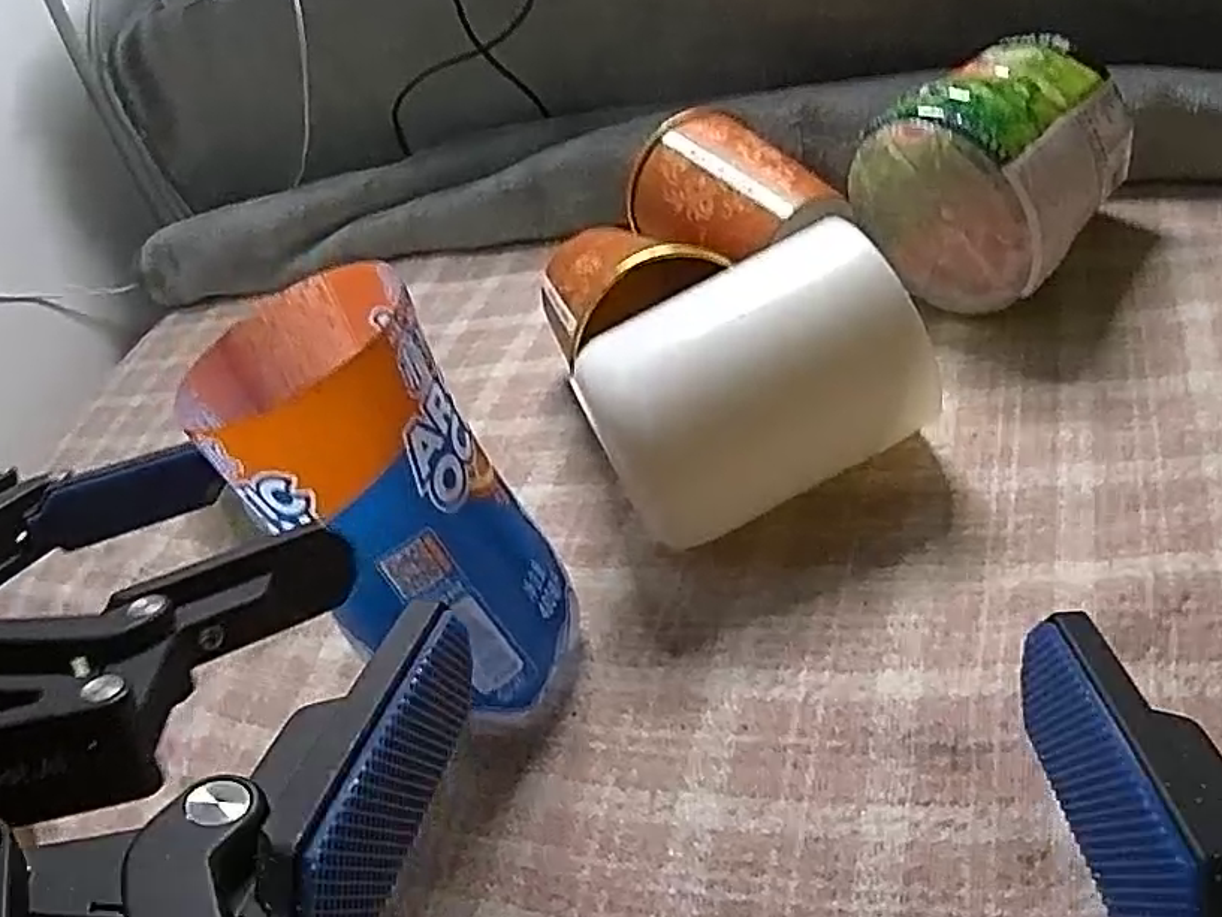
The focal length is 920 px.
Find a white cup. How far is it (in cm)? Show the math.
Pixel: (778, 371)
Edge pixels: (610, 460), (913, 303)
Apparent size = √((913 - 610)² + (460 - 303)²) = 341 px
Actual size ≈ 9.5 cm
Distance from the camera = focal length · actual size / apparent size = 920 · 9.5 / 341 = 25.6 cm
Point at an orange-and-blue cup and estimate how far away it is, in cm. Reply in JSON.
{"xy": [322, 404], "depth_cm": 18.0}
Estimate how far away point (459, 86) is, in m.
0.486
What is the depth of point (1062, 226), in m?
0.304
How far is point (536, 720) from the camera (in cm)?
24.8
